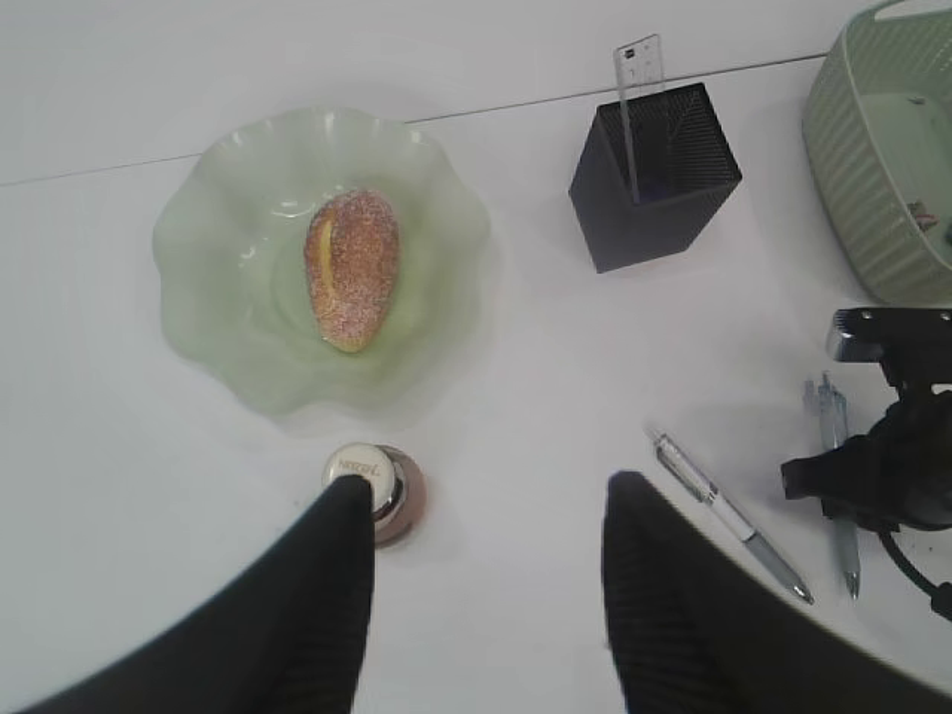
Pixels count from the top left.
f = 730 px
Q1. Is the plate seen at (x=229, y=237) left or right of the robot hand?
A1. Left.

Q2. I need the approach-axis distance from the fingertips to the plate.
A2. ~406 millimeters.

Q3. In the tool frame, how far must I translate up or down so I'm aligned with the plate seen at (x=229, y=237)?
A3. 50 millimeters down.

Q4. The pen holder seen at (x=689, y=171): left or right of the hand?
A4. Right.

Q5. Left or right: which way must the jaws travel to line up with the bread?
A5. Left.

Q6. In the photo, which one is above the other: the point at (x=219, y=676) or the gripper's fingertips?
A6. The gripper's fingertips.

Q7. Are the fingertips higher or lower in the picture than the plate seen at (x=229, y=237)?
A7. Lower.

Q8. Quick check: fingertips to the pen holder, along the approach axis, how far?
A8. ~417 millimeters.

